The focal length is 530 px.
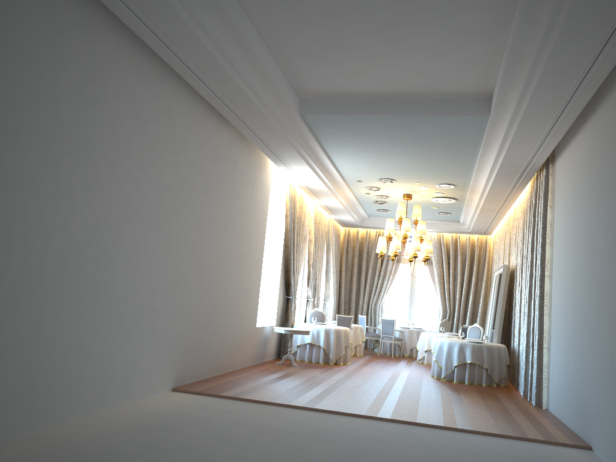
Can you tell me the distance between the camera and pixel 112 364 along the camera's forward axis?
6056mm

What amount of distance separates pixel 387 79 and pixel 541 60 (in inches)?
92.0

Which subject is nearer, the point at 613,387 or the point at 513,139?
the point at 613,387

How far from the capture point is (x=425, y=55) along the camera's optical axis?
6701 millimetres

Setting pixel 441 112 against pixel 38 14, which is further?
pixel 441 112

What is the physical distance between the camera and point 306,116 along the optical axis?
8593mm

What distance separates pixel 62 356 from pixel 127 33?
3.54 m

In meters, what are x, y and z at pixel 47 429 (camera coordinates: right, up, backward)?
(-2.45, -1.87, -5.03)

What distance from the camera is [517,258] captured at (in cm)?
1202

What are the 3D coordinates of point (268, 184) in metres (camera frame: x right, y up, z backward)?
(-0.82, 0.96, -11.15)

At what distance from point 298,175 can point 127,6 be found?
259 inches

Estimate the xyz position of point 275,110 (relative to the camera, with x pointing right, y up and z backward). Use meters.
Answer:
(-0.49, 1.82, -8.07)

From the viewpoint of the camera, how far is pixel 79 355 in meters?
5.47

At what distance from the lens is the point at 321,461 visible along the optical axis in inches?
190

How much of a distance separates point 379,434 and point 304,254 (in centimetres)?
805

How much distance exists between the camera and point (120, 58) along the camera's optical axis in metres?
5.87

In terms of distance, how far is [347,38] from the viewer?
6456 mm

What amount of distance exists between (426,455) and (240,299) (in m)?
5.30

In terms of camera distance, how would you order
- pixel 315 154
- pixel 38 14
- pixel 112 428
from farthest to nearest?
pixel 315 154 > pixel 112 428 > pixel 38 14

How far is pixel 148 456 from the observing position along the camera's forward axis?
177 inches

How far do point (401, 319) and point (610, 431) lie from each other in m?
19.0

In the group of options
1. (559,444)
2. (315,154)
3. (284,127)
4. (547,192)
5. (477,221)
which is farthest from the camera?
(477,221)
